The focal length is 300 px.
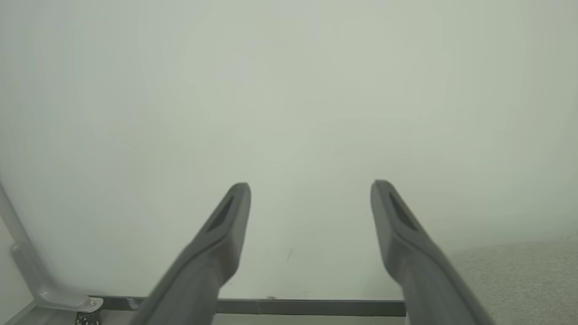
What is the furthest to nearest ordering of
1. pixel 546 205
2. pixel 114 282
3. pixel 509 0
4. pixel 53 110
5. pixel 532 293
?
pixel 114 282, pixel 53 110, pixel 546 205, pixel 509 0, pixel 532 293

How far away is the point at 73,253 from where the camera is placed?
754 millimetres

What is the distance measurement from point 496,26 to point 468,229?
1.114ft

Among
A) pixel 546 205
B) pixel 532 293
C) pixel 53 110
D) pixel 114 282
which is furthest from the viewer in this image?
pixel 114 282

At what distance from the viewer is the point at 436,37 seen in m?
0.44

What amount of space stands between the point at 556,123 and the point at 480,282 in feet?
1.05

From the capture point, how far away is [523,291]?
0.27m

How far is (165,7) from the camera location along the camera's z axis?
50.2 centimetres

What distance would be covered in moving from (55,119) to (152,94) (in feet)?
0.78

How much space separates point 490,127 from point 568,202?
20.1cm

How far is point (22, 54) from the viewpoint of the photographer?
0.58 m

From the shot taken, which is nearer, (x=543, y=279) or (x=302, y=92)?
(x=543, y=279)

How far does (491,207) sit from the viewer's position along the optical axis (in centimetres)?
52.3

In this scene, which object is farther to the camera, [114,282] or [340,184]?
[114,282]

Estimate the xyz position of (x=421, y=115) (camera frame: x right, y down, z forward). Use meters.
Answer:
(0.212, -0.076, 0.488)

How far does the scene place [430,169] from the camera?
51.8 centimetres

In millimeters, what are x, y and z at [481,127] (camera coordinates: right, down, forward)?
(306, -55, 477)

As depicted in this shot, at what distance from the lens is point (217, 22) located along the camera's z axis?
1.631 ft

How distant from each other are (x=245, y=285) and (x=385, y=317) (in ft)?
1.06

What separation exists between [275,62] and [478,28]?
29.9 centimetres

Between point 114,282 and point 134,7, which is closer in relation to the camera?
point 134,7

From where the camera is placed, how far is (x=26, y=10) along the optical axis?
542mm

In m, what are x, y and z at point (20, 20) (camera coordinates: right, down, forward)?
(-0.487, -0.259, 0.551)
